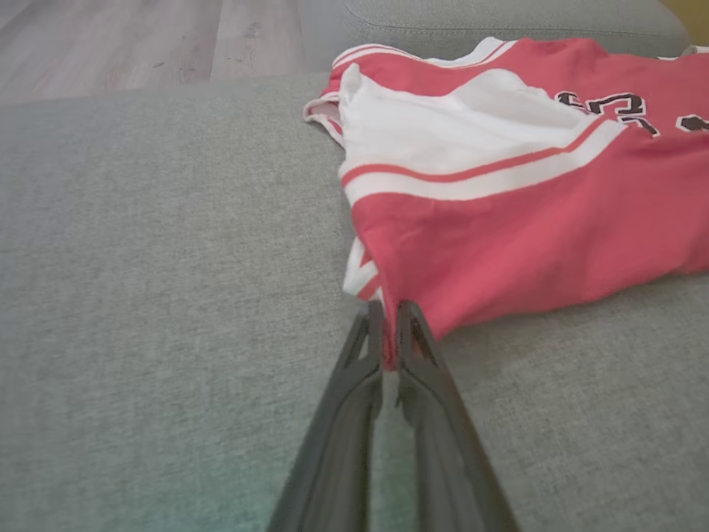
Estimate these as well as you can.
Of the spot at (98, 116) and the garment at (583, 207), nearest the camera position is the garment at (583, 207).
Of the spot at (221, 288) and the spot at (650, 113), nearest the camera position is the spot at (221, 288).
Of the spot at (605, 162) and the spot at (654, 249), nearest the camera position is the spot at (654, 249).
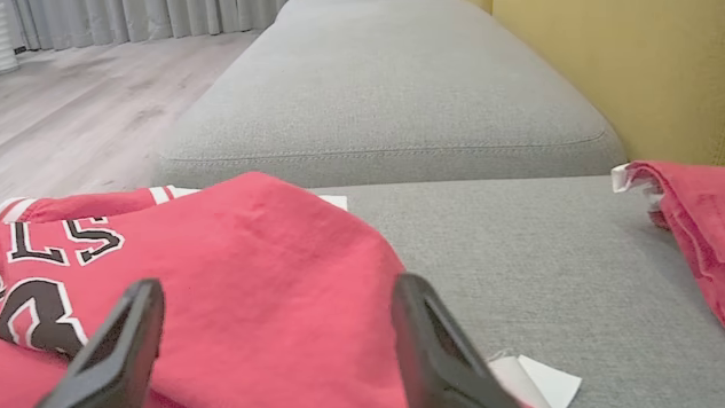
Of the spot at (87, 84) and the paper tag at (544, 383), nearest the camera position is the paper tag at (544, 383).
Of the spot at (171, 53) and the spot at (416, 291), nearest the camera position is the spot at (416, 291).
Of the spot at (150, 71) and the spot at (261, 265), nearest the camera position is the spot at (261, 265).
